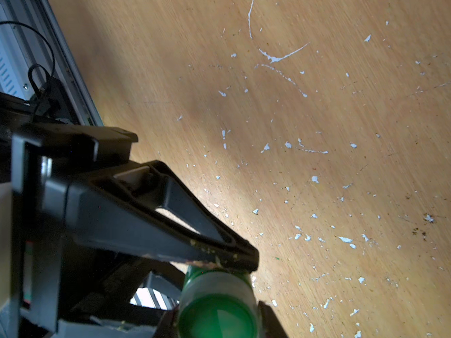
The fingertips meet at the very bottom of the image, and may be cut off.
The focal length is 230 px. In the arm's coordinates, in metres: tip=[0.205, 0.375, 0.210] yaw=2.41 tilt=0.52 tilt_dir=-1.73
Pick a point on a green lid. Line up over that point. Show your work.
Green lid: at (216, 324)
Where the gripper would land: (211, 320)
Error right in the picture ≈ 0.005 m
Error up in the picture ≈ 0.006 m
Picture right, in the arm's axes = (cos(yaw), sin(yaw)) = (cos(2.41), sin(2.41)) = (-0.744, 0.668)
Picture up, in the arm's axes = (-sin(yaw), cos(yaw)) = (-0.668, -0.744)
Move = error right × picture right + error up × picture up = 0.005 × (-0.744, 0.668) + 0.006 × (-0.668, -0.744) = (-0.008, -0.001) m
New position = tip + move = (0.205, 0.375) + (-0.008, -0.001) = (0.197, 0.374) m
Length of the move = √((-0.008)² + (-0.001)²) = 0.008 m
Lined up before the move (within 0.02 m)? 0.008 < 0.02, so yes
